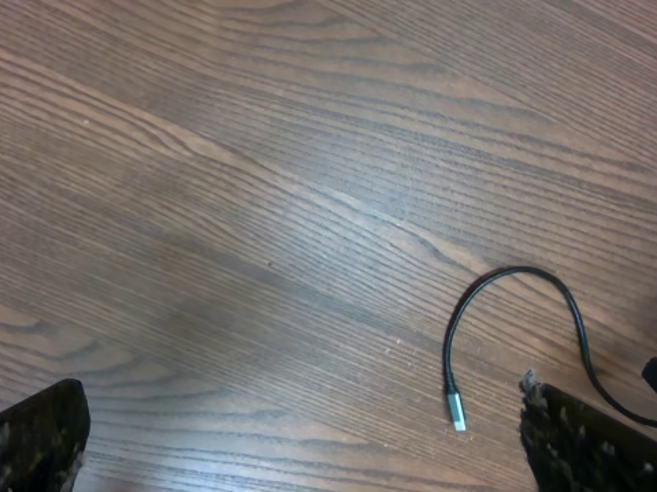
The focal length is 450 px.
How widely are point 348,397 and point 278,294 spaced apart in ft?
0.31

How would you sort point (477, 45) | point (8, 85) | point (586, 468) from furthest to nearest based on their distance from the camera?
point (477, 45) → point (8, 85) → point (586, 468)

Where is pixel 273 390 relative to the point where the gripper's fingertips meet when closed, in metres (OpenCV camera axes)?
(-0.036, 0.072, 0.230)

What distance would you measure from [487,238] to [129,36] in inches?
11.82

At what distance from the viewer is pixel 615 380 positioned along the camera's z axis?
369mm

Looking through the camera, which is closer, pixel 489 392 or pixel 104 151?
pixel 104 151

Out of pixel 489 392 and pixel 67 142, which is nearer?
pixel 67 142

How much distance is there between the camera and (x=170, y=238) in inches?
12.21

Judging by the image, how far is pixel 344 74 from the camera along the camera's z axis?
12.87 inches

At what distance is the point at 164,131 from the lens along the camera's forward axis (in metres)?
0.31

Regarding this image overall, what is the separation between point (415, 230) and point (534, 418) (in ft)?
0.82

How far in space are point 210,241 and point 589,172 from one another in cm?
30.1

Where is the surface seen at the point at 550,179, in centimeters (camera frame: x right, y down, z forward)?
(17.4, -5.2, 35.6)

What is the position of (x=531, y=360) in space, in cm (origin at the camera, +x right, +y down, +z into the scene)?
(16.0, 9.0, 35.7)

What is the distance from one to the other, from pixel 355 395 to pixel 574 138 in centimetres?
26.4

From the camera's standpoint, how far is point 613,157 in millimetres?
364

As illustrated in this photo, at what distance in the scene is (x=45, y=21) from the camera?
29.3 cm

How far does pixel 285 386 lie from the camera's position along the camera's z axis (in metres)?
0.33

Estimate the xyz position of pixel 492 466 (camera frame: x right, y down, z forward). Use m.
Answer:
(0.129, 0.175, 0.354)

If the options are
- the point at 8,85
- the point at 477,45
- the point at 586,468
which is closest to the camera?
the point at 586,468

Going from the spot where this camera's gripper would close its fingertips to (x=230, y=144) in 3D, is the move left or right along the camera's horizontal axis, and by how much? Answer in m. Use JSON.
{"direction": "left", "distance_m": 0.065}

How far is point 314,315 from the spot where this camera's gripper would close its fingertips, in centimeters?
23.4

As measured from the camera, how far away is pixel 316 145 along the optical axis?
1.066 feet

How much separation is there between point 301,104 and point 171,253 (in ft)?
0.47

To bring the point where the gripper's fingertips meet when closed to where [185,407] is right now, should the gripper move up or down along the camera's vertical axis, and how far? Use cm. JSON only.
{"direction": "down", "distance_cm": 8.3}

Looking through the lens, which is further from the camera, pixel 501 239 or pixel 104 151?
pixel 501 239

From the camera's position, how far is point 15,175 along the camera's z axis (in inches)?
11.52
